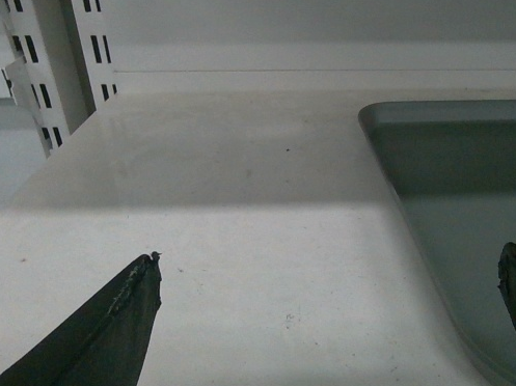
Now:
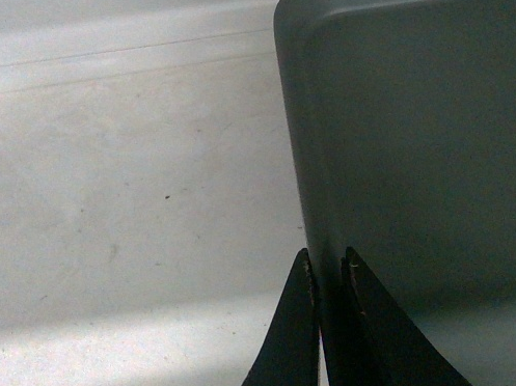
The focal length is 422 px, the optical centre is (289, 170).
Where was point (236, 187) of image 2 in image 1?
[342, 149]
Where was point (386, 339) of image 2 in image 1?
on the gripper
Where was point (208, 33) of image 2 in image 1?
[310, 68]
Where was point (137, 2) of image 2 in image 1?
[266, 35]
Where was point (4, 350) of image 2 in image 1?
[166, 215]
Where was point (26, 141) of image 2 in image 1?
[164, 116]
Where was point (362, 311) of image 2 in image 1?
on the gripper
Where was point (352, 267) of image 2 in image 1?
on the gripper
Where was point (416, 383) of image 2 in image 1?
on the gripper
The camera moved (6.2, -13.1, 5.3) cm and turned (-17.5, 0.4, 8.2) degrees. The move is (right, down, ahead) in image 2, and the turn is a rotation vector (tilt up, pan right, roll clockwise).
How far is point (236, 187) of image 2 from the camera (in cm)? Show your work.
In image 1: (342, 149)
Lens distortion: small
Without the rotation = (342, 149) rotated by (17.5, -0.4, -8.2) degrees = (329, 6)
Parallax in y = 6 - 187 = -181 px
Pixels from centre = 6 - 170 = -164 px
Depth = (focal length * move down - pixels from centre * move ahead) / parallax = (422 * (-13.1) - (-164) * 5.3) / (-181) = (-5528.2 - (-869.2)) / (-181) = -4659 / (-181) = 25.7 cm
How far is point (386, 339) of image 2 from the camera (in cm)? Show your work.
In image 1: it moves with the camera, so can't triangulate
Depth by eye ≈ 7.0 cm
